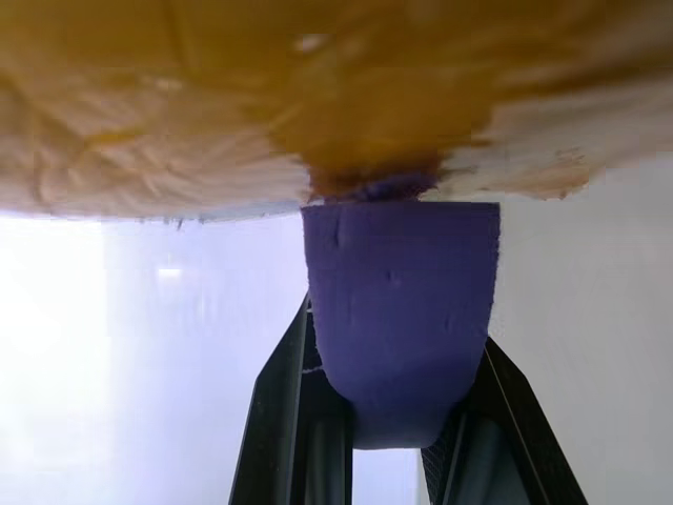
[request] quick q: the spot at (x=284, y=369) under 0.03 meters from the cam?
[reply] No.
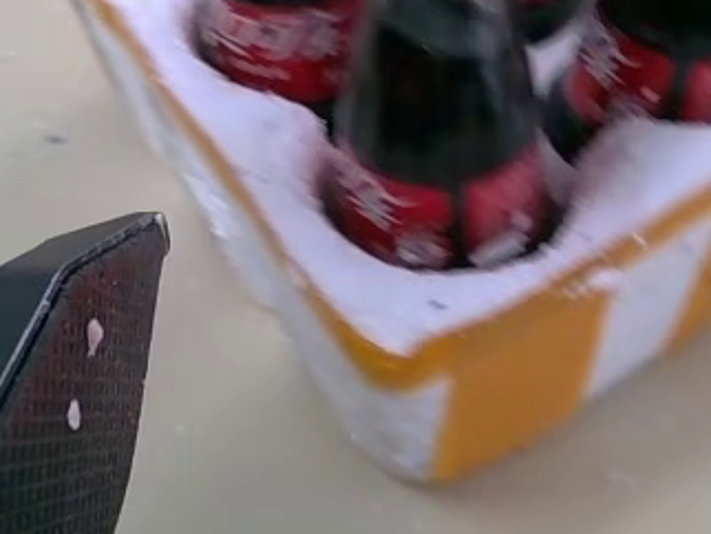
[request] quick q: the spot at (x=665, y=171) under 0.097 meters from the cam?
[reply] No.
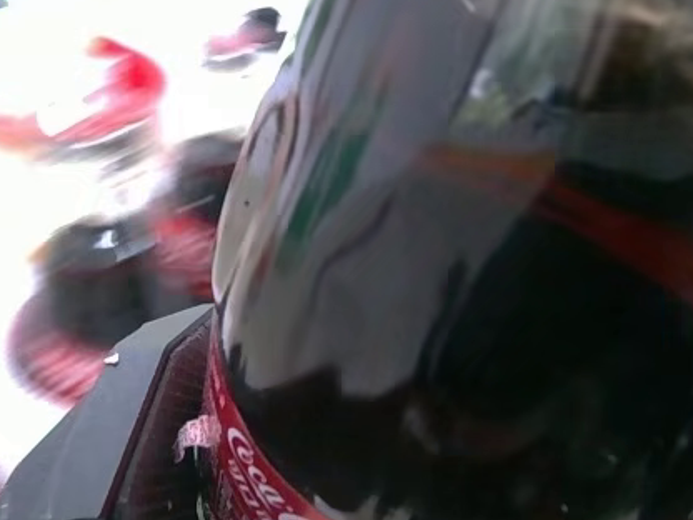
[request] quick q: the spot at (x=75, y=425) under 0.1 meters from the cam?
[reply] Yes.
